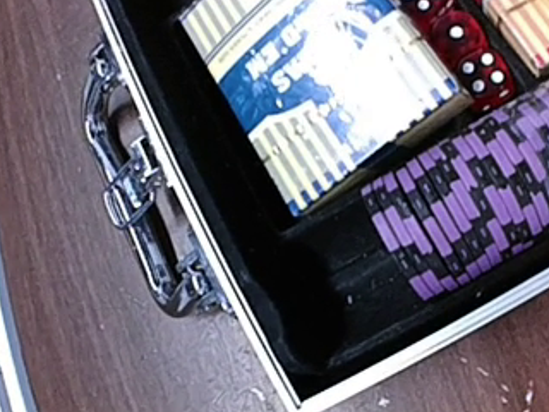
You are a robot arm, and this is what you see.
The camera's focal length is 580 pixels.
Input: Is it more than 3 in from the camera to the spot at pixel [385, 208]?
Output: Yes
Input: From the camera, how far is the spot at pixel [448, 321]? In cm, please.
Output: The spot at pixel [448, 321] sits about 15.7 cm away.
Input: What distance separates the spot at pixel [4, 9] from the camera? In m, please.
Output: 0.287 m or so.
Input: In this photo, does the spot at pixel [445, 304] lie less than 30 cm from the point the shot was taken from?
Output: Yes
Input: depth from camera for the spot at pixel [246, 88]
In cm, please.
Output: It's roughly 19.3 cm from the lens.
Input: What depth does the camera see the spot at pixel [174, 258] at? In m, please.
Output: The spot at pixel [174, 258] sits about 0.220 m away.
